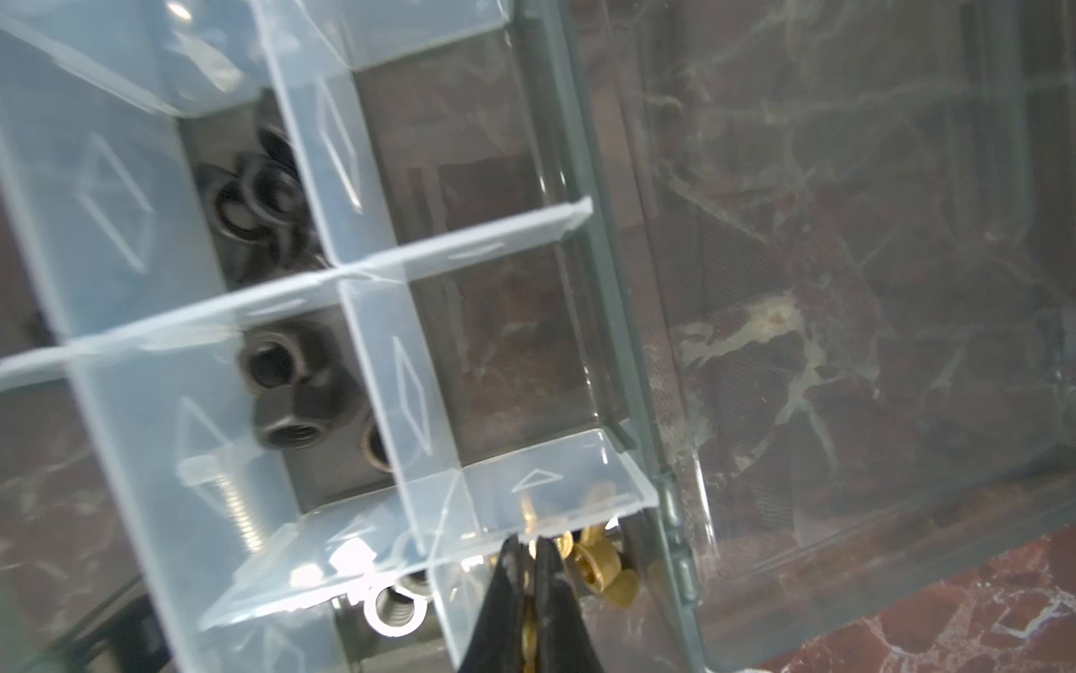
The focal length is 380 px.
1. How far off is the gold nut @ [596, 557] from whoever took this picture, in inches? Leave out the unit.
5.6
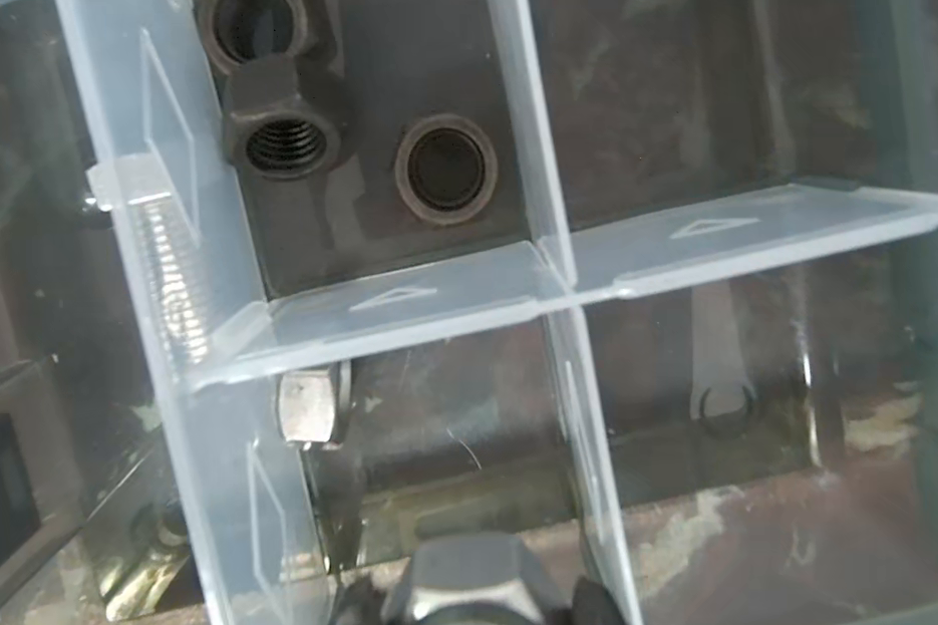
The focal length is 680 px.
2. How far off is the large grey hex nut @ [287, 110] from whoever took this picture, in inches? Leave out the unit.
5.2
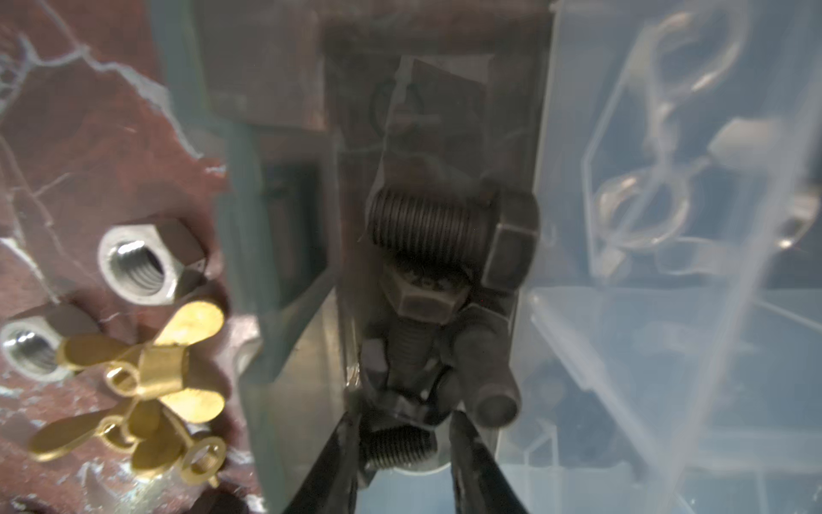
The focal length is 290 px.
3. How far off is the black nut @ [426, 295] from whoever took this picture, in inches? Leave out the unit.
2.8
